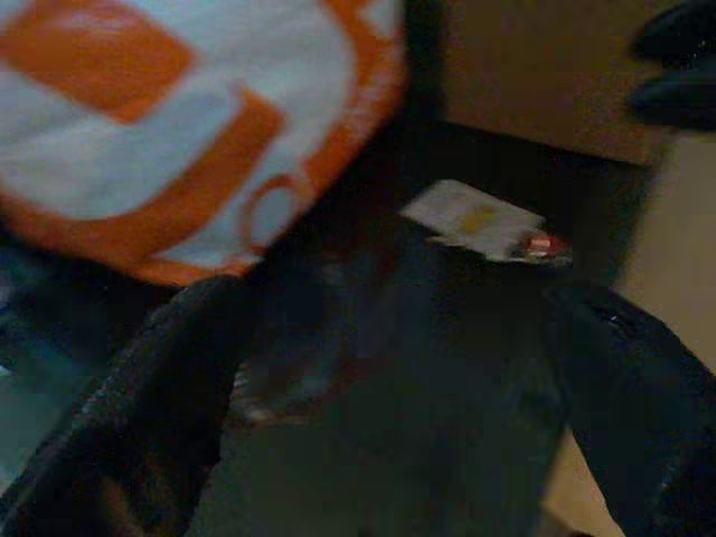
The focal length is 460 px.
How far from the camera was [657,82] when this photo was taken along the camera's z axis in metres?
0.19

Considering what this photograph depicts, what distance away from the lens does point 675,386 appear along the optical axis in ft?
0.21

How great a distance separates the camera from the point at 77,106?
0.23m

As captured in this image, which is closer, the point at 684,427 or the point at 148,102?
the point at 684,427

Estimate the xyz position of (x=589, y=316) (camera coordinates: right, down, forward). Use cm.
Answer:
(4.2, 0.9, 8.2)

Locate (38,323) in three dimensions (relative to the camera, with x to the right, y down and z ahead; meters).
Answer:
(-0.232, 0.041, 0.325)

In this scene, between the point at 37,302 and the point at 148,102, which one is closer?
the point at 148,102

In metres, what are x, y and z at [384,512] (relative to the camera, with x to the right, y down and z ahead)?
(0.012, 0.121, 0.224)

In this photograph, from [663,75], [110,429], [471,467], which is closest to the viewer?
[110,429]

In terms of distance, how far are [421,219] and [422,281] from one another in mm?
60

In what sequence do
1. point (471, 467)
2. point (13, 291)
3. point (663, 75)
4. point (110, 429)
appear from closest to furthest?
point (110, 429) < point (663, 75) < point (471, 467) < point (13, 291)

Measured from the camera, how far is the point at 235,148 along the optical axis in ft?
0.94

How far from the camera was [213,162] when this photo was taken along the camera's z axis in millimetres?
281

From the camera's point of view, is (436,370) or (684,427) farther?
(436,370)

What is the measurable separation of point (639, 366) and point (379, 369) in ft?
0.69

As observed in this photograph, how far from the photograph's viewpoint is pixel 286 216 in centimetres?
33.9

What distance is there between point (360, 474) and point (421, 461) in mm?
32

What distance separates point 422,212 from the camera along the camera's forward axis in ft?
1.15

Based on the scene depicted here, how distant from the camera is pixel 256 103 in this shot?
286mm

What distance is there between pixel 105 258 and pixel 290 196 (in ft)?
0.43

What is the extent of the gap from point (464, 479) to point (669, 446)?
187 millimetres

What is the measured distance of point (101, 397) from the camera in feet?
0.20
